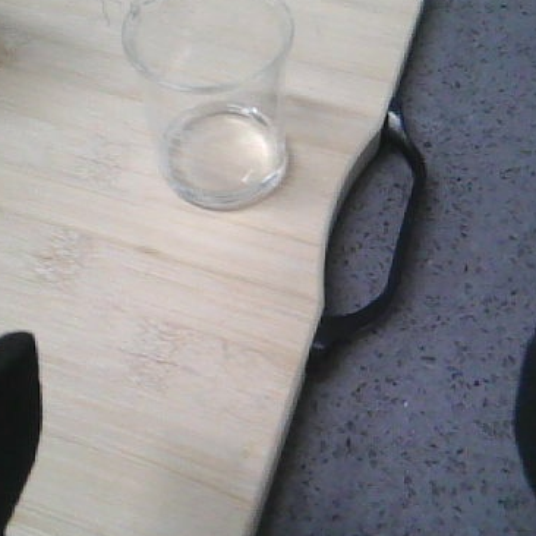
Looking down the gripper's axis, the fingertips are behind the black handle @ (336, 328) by 92 mm.
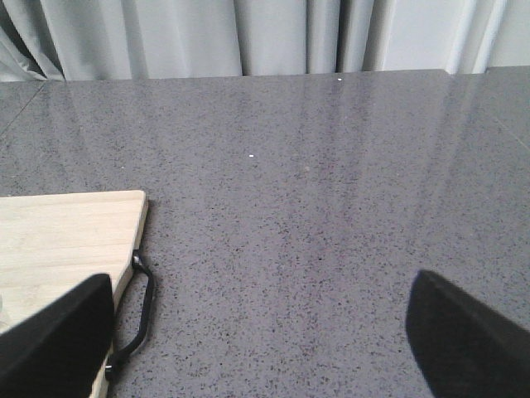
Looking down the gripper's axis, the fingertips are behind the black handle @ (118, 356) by 129 mm.
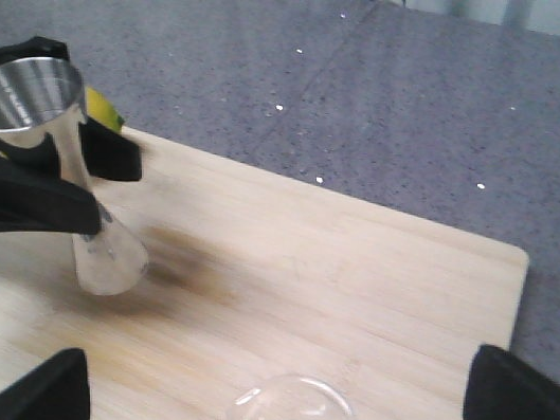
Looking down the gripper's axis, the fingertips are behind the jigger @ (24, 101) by 119 mm.
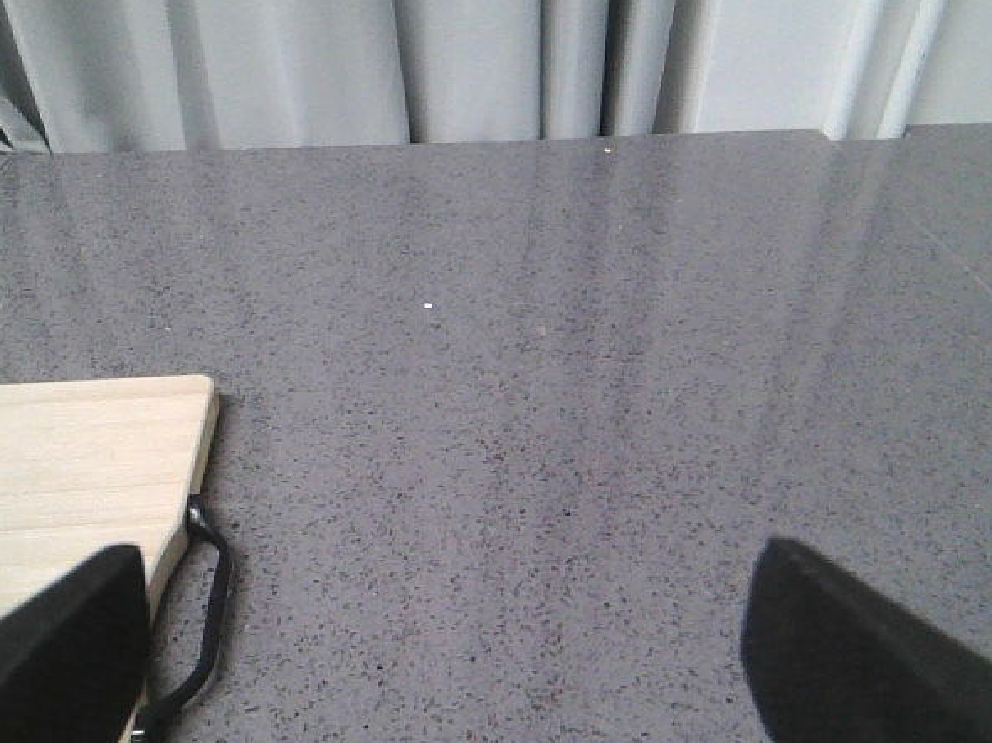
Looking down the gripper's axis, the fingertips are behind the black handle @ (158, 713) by 129 mm.
